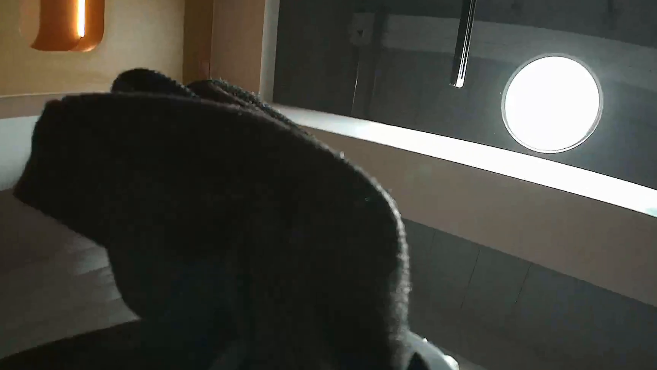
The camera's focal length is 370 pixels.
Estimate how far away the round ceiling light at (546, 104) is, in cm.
160.5
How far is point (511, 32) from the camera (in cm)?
285.2
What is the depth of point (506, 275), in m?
3.59
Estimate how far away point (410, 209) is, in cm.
113.0
